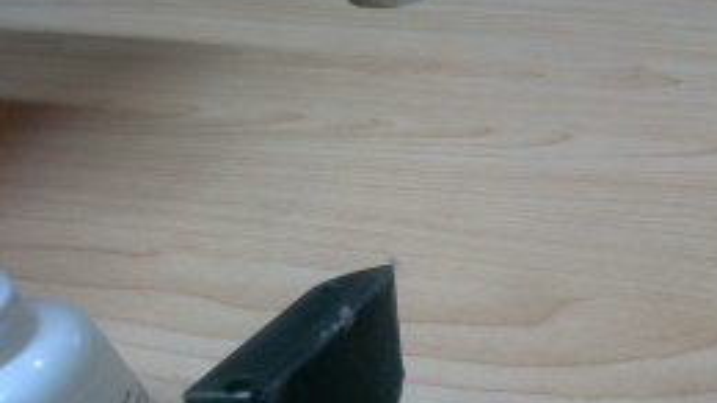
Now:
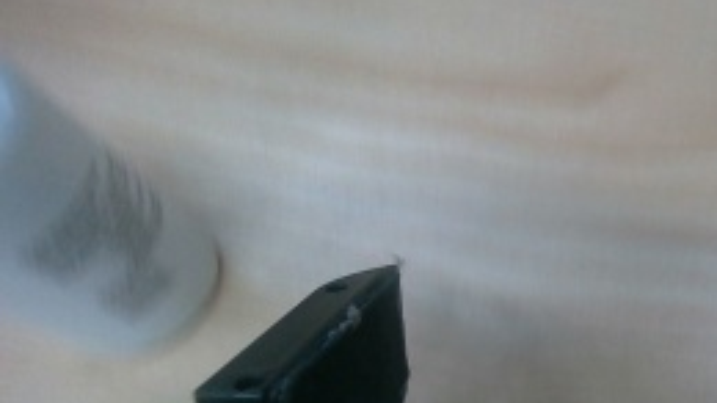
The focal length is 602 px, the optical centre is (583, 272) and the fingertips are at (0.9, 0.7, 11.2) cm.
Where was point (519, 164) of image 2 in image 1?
[482, 379]
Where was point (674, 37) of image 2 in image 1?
[604, 271]
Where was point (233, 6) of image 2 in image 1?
[237, 269]
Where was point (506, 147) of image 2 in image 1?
[471, 365]
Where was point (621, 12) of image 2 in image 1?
[561, 253]
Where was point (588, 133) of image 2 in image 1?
[540, 348]
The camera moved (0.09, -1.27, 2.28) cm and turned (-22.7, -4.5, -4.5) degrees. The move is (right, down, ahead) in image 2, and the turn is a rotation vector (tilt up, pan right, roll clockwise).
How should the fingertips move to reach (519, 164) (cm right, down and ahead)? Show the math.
Same point in image 1: (482, 379)
Lens distortion: small
Without the rotation = (482, 379) rotated by (22.7, 4.5, 4.5) degrees = (531, 131)
Disparity in y = 131 - 164 = -33 px
Pixels from centre = 131 - 272 = -141 px
Depth = (focal length * move down - pixels from centre * move ahead) / disparity = (602 * (-1.27) - (-141) * 2.28) / (-33) = (-764.54 - (-321.48)) / (-33) = -443.06 / (-33) = 13.4 cm
Right of the camera = (x - centre x) * depth / focal length = (519 - 583) * 13.4 / 602 = -1.4 cm
Down from the camera = (y - centre y) * depth / focal length = (164 - 272) * 13.4 / 602 = -2.4 cm
From the fingertips = (right, down, depth) - fingertips = (-1.4, -2.4, 13.4) - (0.9, 0.7, 11.2) = (-2.3, -3.1, 2.2) cm
Would closing now pinch that exact spot? no
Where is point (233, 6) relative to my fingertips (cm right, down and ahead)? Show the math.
Same point in image 1: (237, 269)
Lens distortion: small
Without the rotation = (237, 269) rotated by (22.7, 4.5, 4.5) degrees = (280, -6)
Disparity in x = 280 - 233 = 47 px
Pixels from centre = 280 - 583 = -303 px
Depth = (focal length * move right - pixels from centre * move ahead) / disparity = (602 * 0.09 - (-303) * 2.28) / 47 = (54.18 - (-690.84)) / 47 = 745.02 / 47 = 15.9 cm
Right of the camera ≈ -9.4 cm
Down from the camera ≈ -7.1 cm
From the fingertips = (right, down, depth) - fingertips = (-9.4, -7.1, 15.9) - (0.9, 0.7, 11.2) = (-10.3, -7.8, 4.7) cm
Would closing now pinch that exact spot? no
